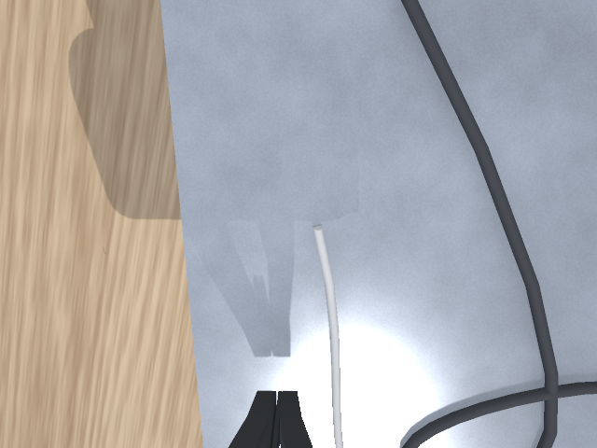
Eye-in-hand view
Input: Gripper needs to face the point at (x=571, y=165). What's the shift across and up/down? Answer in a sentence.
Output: Relative to where the gripper currently aims, the point at (x=571, y=165) lies 0.124 meters to the right and 0.098 meters up.
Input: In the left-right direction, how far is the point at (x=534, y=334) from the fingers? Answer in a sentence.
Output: The left/right gap between the gripper fingers and the point at (x=534, y=334) measures 0.116 meters to the right.
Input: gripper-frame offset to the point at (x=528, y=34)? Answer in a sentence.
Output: In the end effector's own frame, reaching the point at (x=528, y=34) takes a move of 0.101 meters to the right, 0.150 meters up and 0.021 meters forward.
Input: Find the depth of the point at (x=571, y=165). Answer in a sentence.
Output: The point at (x=571, y=165) appears at a camera distance of 0.159 meters.
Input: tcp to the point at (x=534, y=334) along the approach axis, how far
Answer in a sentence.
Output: The forward distance from the fingertips along the gripper's axis to the point at (x=534, y=334) is 0.020 meters.
